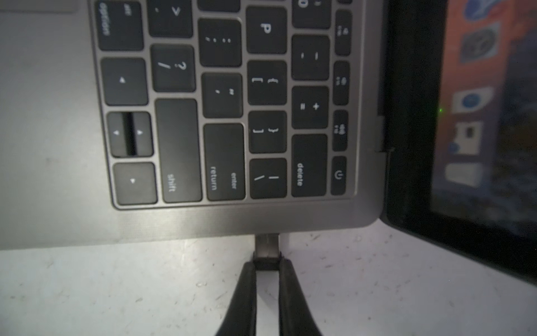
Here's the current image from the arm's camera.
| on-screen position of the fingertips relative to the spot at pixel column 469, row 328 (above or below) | above |
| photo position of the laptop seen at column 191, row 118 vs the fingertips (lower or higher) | higher |
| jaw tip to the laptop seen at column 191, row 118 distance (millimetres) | 77 |
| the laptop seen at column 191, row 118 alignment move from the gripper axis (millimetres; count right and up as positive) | [-32, 69] |
